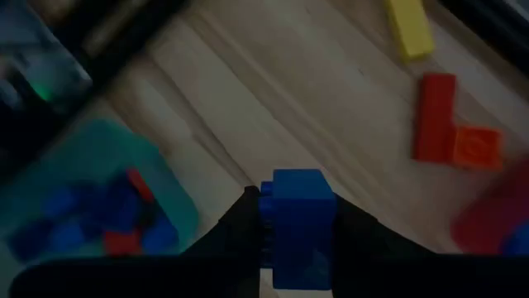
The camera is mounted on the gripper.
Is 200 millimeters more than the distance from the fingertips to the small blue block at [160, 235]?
yes
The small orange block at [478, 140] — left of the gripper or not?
no
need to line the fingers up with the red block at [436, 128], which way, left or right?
right
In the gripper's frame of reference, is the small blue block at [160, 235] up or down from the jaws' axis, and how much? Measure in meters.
down: 0.086 meters
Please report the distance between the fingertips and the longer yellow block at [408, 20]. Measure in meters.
roughly 0.216 meters
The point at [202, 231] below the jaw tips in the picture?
yes
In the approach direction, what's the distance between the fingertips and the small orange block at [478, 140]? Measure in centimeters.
roughly 11.2 centimeters
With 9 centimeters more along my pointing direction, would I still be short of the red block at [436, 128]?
yes
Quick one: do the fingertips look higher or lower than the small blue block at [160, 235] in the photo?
higher
